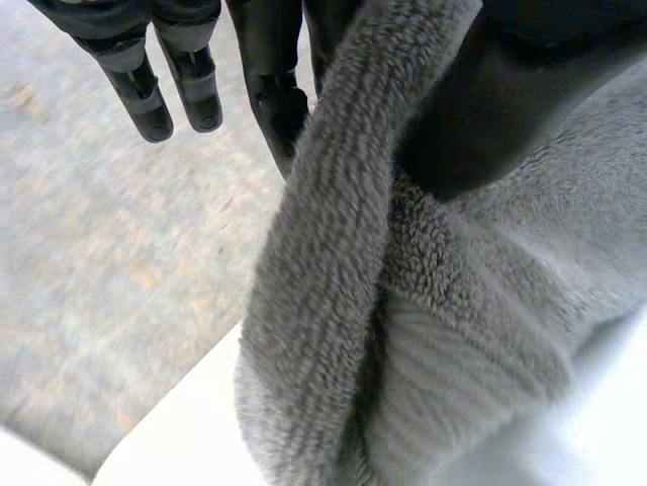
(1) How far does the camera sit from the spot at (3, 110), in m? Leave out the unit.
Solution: 0.484
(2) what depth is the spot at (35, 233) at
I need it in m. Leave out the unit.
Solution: 0.511
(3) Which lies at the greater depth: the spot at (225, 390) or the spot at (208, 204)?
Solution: spot at (208, 204)
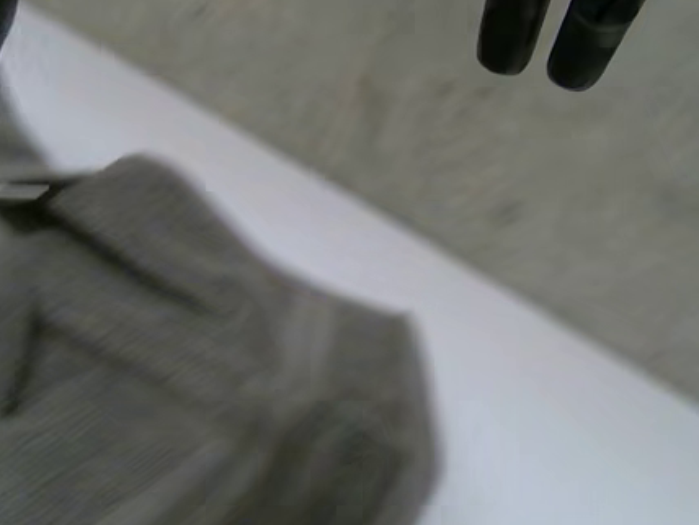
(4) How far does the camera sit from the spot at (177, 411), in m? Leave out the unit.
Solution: 0.299
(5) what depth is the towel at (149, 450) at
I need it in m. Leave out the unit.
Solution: 0.274
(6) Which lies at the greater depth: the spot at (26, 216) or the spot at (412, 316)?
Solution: spot at (412, 316)
